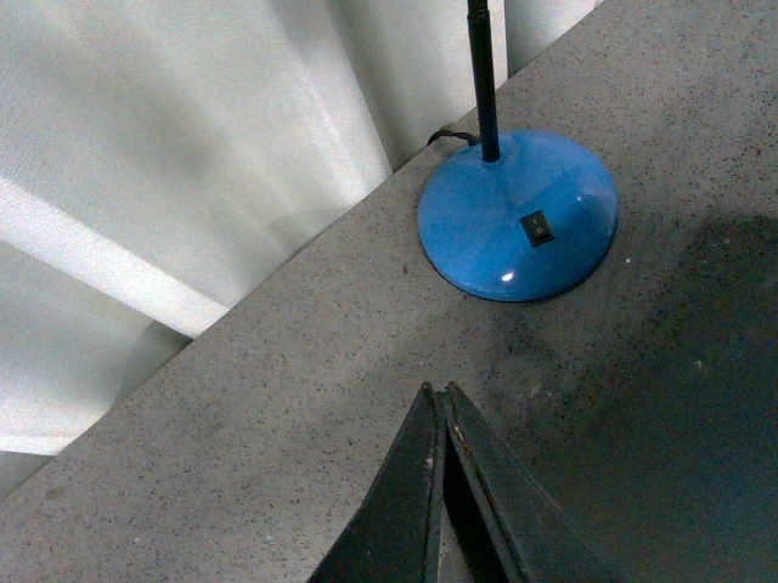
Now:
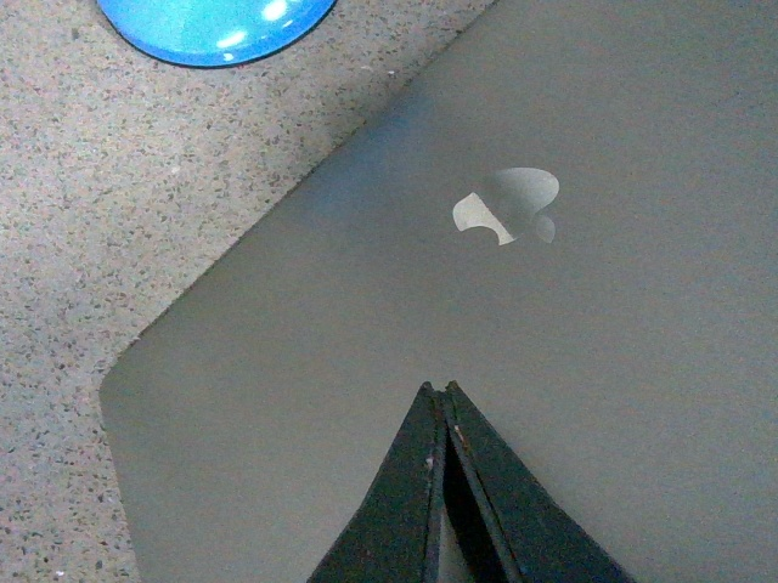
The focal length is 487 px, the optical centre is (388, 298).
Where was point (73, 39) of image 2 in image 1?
[403, 273]
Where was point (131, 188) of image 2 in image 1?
hidden
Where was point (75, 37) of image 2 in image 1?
[405, 272]
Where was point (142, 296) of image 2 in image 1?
hidden
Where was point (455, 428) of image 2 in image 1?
on the gripper
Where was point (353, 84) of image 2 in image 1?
[627, 323]
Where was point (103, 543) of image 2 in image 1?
out of view
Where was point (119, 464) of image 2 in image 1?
out of view
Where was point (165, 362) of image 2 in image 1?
hidden
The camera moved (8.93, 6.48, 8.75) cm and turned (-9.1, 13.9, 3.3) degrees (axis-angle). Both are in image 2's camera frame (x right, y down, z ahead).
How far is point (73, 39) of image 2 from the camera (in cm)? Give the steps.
Match in image 1: (403, 273)
Lens distortion: small
Corrected for the turn = (403, 273) rotated by (9.1, -13.9, -3.3) degrees = (278, 195)
Parallax in x = 278 - 73 = 205 px
Pixels from centre = 278 - 388 = -110 px
Depth = (focal length * move right - pixels from centre * move ahead) / parallax = (487 * 8.93 - (-110) * 8.75) / 205 = (4348.91 - (-962.5)) / 205 = 5311.41 / 205 = 25.9 cm
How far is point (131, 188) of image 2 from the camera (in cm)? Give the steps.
Match in image 1: hidden, so can't triangulate
Estimated depth: about 23.1 cm
